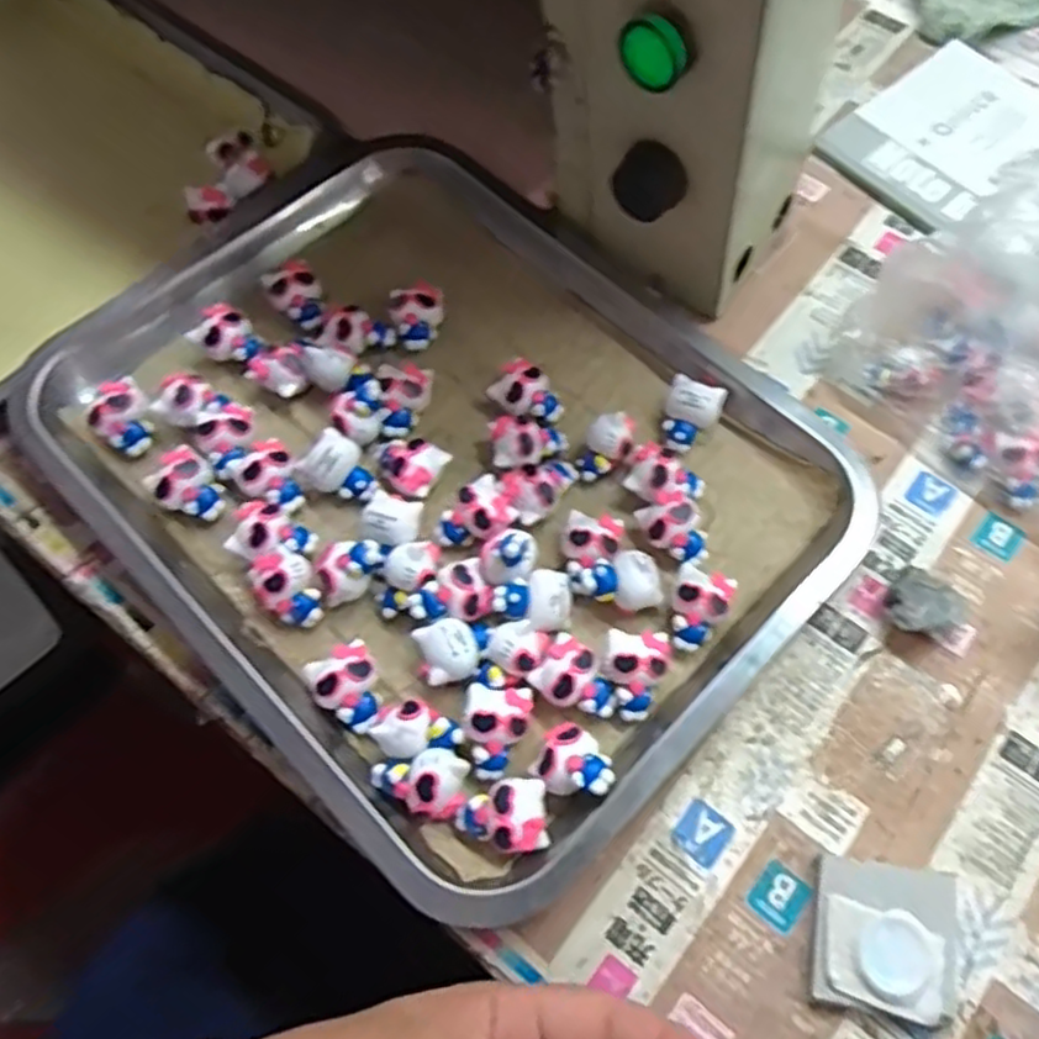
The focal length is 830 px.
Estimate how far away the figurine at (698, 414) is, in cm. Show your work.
Endpoints: (702, 381), (677, 454)
Real size ≈ 3.7 cm
Size in the image = √((702 − 677)² + (454 − 381)²) = 77 px
Distance = focal length × real size / size in the image = 830 × 3.7 / 77 = 39.9 cm
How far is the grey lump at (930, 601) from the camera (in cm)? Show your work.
Endpoints: (882, 602), (967, 602)
Real size ≈ 3.7 cm
Size in the image = 967 − 882 = 85 px
Distance = focal length × real size / size in the image = 830 × 3.7 / 85 = 36.1 cm
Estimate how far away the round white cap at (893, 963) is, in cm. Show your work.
Endpoints: (898, 909), (898, 1004)
Real size ≈ 3.4 cm
Size in the image = 1004 − 909 = 95 px
Distance = focal length × real size / size in the image = 830 × 3.4 / 95 = 29.7 cm
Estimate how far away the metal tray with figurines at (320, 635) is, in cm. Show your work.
Endpoints: (116, 305), (634, 823)
Real size ≈ 35.3 cm
Size in the image = √((634 − 116)² + (823 − 305)²) = 733 px
Distance = focal length × real size / size in the image = 830 × 35.3 / 733 = 40.0 cm
